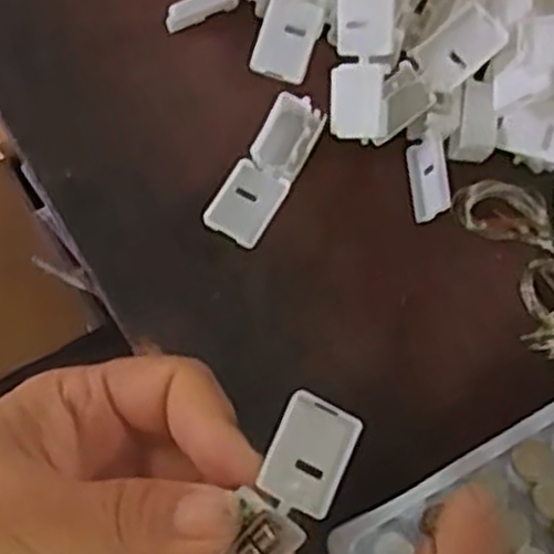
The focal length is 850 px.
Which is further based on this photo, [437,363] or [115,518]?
[437,363]

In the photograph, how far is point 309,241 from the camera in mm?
292

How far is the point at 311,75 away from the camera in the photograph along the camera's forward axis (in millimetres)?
297

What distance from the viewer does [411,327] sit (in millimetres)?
290

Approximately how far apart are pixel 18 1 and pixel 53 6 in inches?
0.54

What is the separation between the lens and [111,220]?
0.959ft

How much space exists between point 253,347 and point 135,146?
83 millimetres

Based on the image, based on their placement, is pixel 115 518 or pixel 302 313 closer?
pixel 115 518

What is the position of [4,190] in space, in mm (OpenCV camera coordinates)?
(-264, -84, 811)

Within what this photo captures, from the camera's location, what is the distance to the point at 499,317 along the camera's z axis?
0.959 feet

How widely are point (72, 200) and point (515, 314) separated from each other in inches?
6.17

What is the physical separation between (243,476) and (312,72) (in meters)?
0.148

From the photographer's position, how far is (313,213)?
0.967 ft

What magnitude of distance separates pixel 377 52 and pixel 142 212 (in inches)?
3.81

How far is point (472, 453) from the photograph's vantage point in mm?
257

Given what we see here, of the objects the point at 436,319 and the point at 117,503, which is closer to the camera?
the point at 117,503

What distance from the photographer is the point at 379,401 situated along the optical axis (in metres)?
0.284

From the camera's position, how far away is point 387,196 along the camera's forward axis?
11.79 inches

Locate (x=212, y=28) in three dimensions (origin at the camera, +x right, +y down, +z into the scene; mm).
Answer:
(-24, -92, 312)

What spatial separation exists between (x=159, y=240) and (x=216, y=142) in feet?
0.133

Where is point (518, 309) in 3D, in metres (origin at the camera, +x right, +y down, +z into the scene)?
(0.081, 0.011, 0.293)
